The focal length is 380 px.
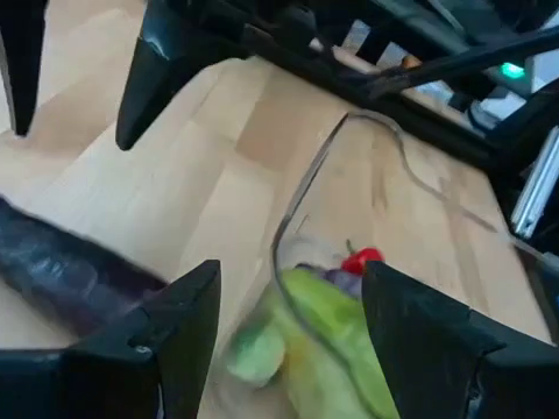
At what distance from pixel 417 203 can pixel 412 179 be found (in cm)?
4.0

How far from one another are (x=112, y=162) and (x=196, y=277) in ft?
0.664

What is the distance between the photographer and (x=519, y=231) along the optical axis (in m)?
0.453

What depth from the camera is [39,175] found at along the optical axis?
0.228 metres

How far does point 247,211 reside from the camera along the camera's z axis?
28.7 cm

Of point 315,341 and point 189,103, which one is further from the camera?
point 189,103

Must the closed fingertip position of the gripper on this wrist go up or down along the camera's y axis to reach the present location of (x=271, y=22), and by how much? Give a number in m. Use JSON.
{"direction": "up", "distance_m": 0.107}

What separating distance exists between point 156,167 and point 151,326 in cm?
22.8

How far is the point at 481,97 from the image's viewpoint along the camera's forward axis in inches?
29.26

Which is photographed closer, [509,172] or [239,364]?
[239,364]

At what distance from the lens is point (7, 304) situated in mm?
174

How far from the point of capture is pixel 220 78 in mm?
400

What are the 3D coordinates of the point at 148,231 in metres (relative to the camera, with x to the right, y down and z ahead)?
(-0.084, 0.014, 0.237)

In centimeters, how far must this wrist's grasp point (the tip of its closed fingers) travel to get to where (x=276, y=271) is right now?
15.2

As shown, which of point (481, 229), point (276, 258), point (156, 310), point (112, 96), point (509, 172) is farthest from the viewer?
point (509, 172)

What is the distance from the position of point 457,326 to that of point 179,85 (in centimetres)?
15.4

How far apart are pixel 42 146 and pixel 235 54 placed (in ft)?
0.522

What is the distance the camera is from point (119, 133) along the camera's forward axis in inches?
7.38

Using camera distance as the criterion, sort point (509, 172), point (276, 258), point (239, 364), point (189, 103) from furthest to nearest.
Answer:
point (509, 172) > point (189, 103) > point (276, 258) > point (239, 364)

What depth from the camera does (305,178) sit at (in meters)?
0.346

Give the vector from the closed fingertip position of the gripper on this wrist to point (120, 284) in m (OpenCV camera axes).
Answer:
(-0.075, 0.013, 0.055)

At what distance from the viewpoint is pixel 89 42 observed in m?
0.344

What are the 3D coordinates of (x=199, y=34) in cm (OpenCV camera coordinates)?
(-3.5, -7.6, 16.3)

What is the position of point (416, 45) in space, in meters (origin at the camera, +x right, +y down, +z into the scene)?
(0.254, -0.305, 0.718)

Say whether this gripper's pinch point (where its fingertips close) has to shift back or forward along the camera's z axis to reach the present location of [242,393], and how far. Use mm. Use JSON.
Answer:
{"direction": "forward", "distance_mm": 86}

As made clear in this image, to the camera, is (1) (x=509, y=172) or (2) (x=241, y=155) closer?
(2) (x=241, y=155)

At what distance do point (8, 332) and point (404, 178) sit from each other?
38.1 centimetres
